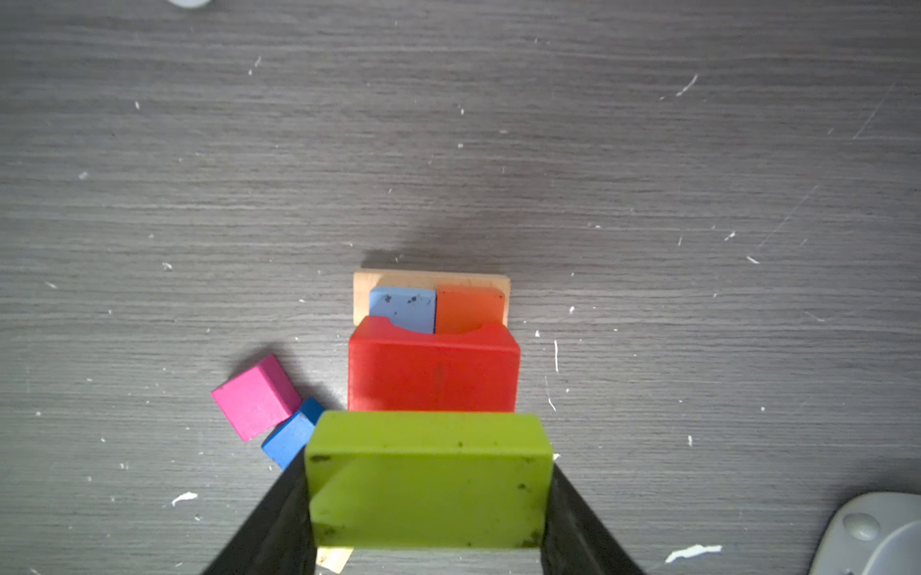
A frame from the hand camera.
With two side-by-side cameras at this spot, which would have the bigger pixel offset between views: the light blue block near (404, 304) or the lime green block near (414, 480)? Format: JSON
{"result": "the lime green block"}
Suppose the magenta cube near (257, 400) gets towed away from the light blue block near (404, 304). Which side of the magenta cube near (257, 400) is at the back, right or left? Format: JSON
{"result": "right"}
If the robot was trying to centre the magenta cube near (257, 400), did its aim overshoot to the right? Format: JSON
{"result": "yes"}
